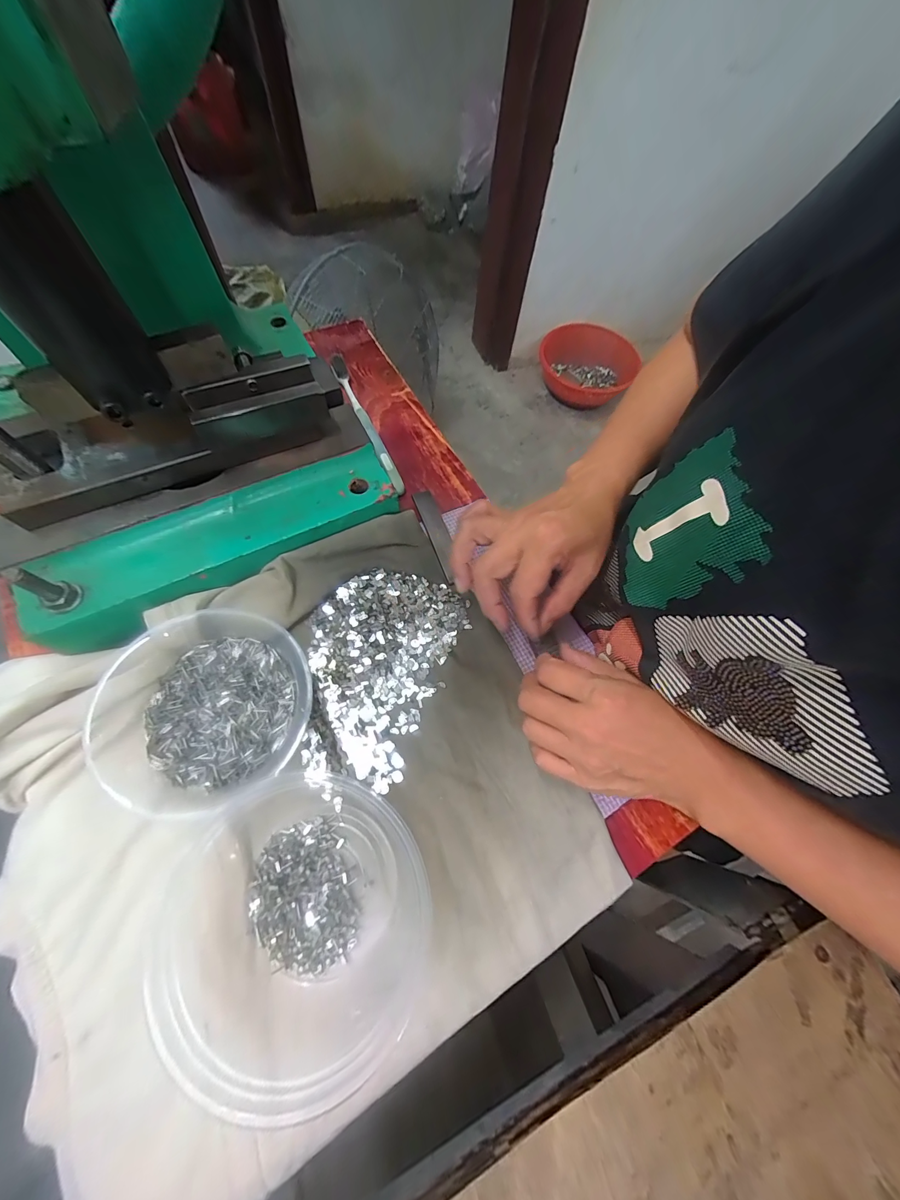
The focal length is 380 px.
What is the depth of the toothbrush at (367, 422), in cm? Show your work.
Edge pixels: (333, 356), (402, 495)
Physical size across the line of sight ≈ 15.9 cm
Size in pixels = √((402 − 333)² + (495 − 356)²) = 155 px
Distance from the camera = focal length × physical size / size in pixels = 380 × 15.9 / 155 = 39.0 cm
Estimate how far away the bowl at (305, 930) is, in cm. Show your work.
Edge pixels: (287, 772), (287, 1126)
Physical size across the line of sight ≈ 19.5 cm
Size in pixels = 1126 − 772 = 354 px
Distance from the camera = focal length × physical size / size in pixels = 380 × 19.5 / 354 = 20.9 cm
